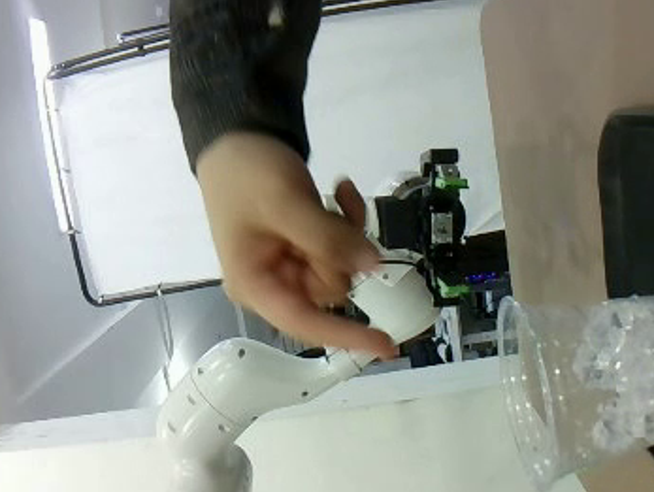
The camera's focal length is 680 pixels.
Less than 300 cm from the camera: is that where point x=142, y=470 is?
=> yes
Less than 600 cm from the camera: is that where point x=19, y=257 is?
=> yes
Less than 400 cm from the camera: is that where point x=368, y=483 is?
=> yes
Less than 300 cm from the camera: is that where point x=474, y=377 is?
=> yes
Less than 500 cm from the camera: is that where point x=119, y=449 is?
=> yes
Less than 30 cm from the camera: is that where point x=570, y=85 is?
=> no
